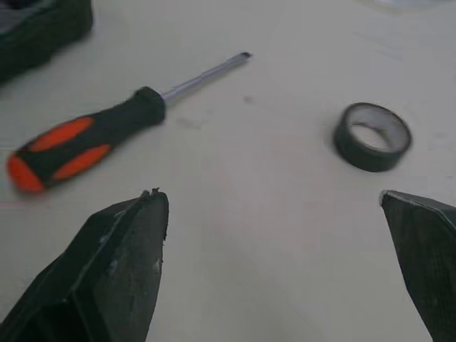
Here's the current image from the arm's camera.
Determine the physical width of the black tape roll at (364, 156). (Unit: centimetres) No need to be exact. 5
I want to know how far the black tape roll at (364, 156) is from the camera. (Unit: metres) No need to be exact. 0.21
